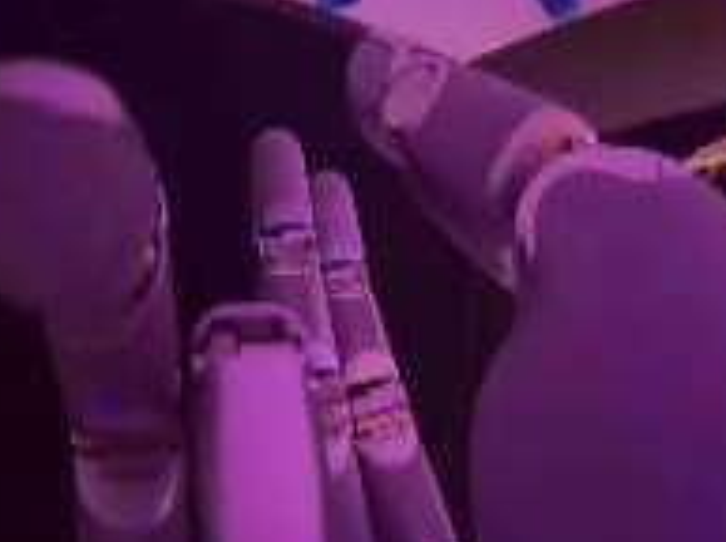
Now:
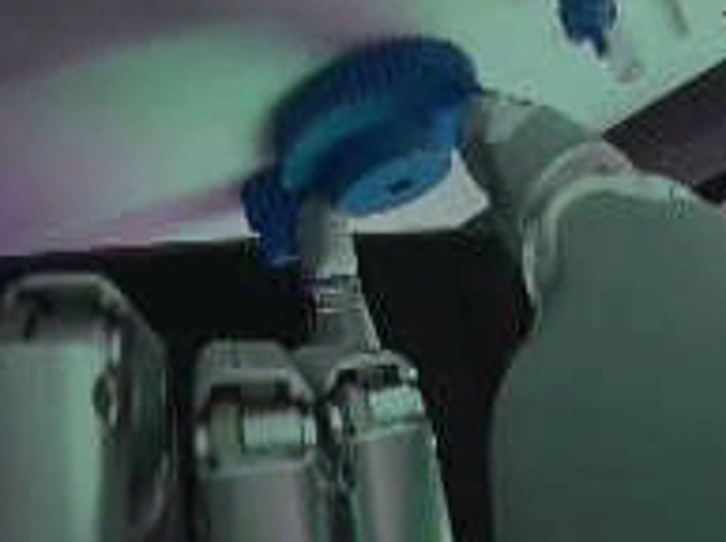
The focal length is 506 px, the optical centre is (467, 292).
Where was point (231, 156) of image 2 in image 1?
out of view
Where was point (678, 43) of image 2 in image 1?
out of view
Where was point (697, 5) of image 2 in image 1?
out of view
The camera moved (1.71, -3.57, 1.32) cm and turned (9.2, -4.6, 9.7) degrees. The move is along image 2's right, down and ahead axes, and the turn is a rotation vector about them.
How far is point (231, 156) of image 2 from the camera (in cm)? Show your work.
Same point in image 1: out of view, so can't triangulate
Depth ~ 13.1 cm
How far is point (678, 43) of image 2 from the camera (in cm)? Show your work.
Same point in image 1: out of view, so can't triangulate
Depth ~ 18.1 cm
